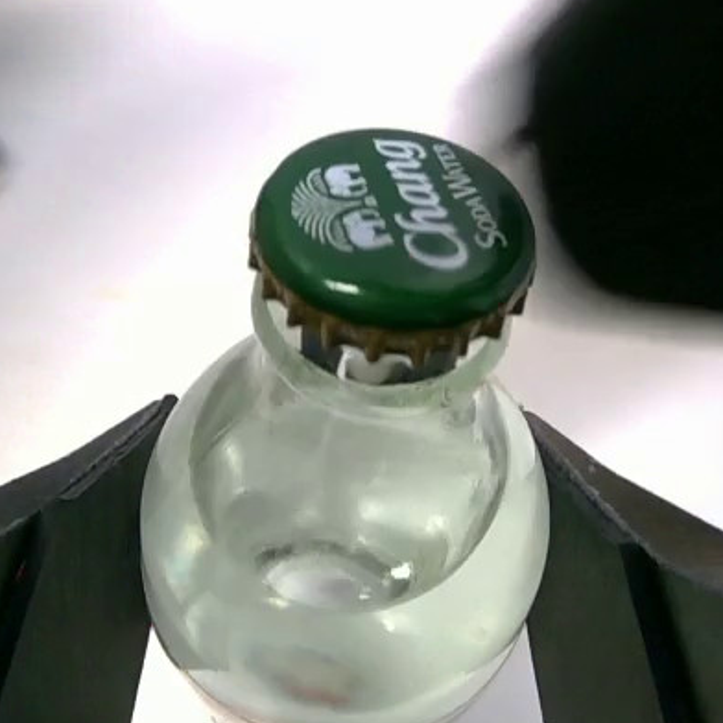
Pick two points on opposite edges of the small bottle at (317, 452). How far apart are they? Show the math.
Real size ≈ 5.9 cm
Edges: (155, 452), (535, 452)
Size in the image = 535 - 155 = 380 px
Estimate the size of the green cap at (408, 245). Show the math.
Real size ≈ 3.0 cm
Edges: (251, 233), (534, 255)
Size in the image = sqrt((534 - 251)^2 + (255 - 233)^2) = 284 px
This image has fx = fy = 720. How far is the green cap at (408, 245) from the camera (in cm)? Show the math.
Depth = focal length * real size / size in the image = 720 * 3.0 / 284 = 7.6 cm
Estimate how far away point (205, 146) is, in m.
0.405
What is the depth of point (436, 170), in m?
0.081
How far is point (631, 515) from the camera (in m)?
0.090
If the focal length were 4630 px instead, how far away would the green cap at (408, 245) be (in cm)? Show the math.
Depth = focal length * real size / size in the image = 4630 * 3.0 / 284 = 48.9 cm
